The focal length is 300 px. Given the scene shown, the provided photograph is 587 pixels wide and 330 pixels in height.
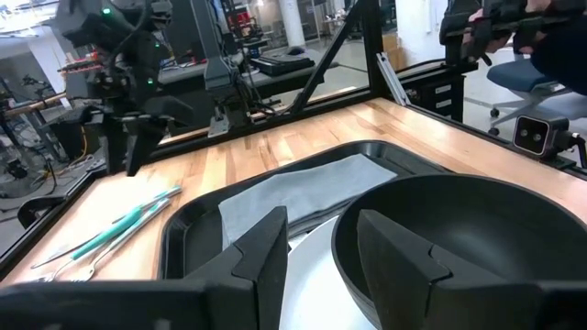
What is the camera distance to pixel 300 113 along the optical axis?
73.7 centimetres

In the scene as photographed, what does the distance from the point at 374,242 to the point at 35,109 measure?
4575 mm

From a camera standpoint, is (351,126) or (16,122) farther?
(16,122)

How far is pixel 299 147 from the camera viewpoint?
587mm

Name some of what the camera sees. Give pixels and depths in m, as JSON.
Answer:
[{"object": "black bowl", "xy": [459, 239], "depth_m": 0.247}]

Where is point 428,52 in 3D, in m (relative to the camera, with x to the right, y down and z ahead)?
(1.560, -1.352, 3.468)

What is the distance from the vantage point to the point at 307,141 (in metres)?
0.603

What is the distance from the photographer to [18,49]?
3.551 metres

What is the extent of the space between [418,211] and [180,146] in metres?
0.600

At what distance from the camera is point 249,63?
118.8 centimetres

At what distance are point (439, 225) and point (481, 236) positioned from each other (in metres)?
0.031

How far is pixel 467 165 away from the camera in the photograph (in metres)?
0.399

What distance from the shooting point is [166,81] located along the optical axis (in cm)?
100.8

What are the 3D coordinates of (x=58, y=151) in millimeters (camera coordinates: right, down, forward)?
(-2848, -191, 3516)

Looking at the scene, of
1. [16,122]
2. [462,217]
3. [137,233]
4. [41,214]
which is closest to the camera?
[462,217]

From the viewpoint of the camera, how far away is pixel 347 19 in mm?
682

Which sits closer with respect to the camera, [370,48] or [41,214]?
[41,214]

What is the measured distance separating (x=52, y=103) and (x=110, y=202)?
392.5 centimetres
